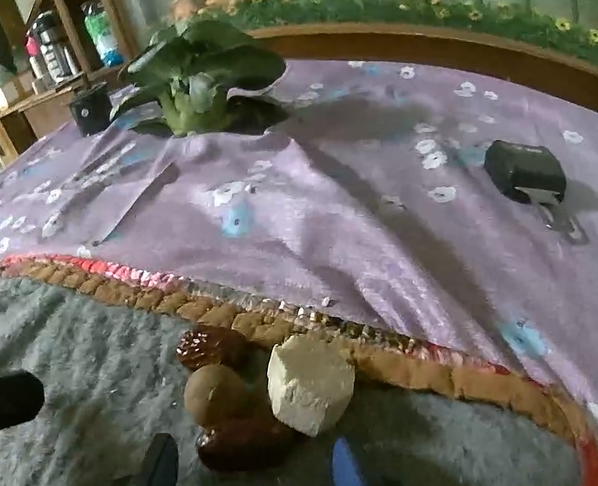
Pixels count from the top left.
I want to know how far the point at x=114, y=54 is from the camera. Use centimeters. It's 130.4 cm away.
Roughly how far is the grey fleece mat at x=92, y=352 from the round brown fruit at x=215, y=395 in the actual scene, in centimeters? approx 8.1 cm
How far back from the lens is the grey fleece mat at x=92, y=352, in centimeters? 16.0 cm, roughly.
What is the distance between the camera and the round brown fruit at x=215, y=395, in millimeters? That's 119 mm.
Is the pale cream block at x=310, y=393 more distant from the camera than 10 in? no
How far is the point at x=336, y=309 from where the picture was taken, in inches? The depth is 6.4 in.
